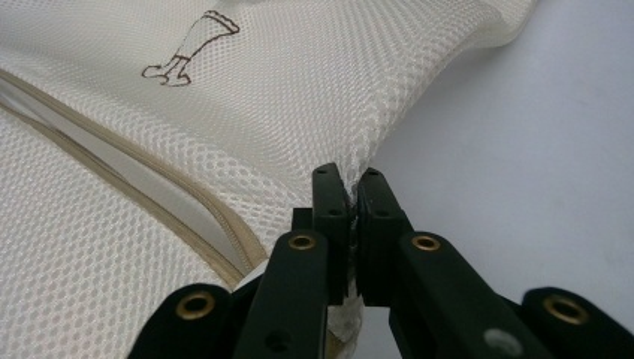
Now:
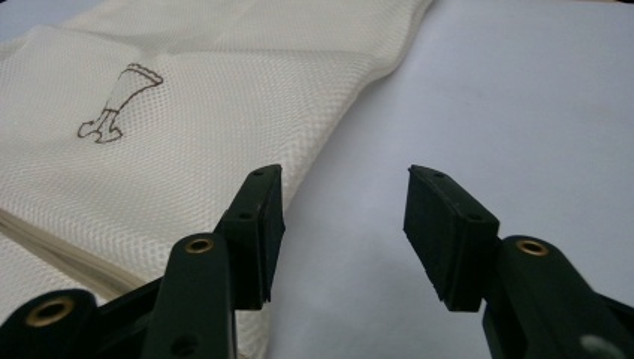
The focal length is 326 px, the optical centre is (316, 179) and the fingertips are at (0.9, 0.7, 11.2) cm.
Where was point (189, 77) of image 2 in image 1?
[268, 28]
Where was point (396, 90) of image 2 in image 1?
[502, 76]
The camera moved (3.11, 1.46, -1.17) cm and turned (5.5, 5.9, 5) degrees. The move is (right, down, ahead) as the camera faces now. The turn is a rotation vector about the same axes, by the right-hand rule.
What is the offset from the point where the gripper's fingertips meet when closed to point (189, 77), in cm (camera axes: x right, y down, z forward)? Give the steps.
Same point in image 1: (268, 28)
Lens distortion: small
With the camera's turn undone = (268, 28) rotated by (-5.5, -5.9, -5) degrees = (224, 68)
Shift in x = 224 − 189 = 35 px
Pixels from centre = 224 − 316 = -92 px
Depth = (focal length × move right − pixels from centre × move ahead) / shift = (326 × 3.11 − (-92) × (-1.17)) / 35 = (1013.86 − 107.64) / 35 = 906.22 / 35 = 25.9 cm
Right of the camera = (x − centre x) × depth / focal length = (189 − 316) × 25.9 / 326 = -10.1 cm
Down from the camera = (y − centre y) × depth / focal length = (77 − 179) × 25.9 / 326 = -8.1 cm
From the fingertips = (right, down, depth) − fingertips = (-10.1, -8.1, 25.9) − (0.9, 0.7, 11.2) = (-11.0, -8.8, 14.7) cm
Between the fingers? no
